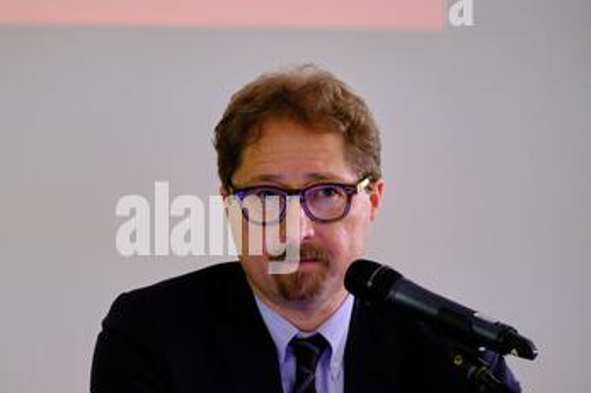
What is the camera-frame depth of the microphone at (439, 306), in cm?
279.5
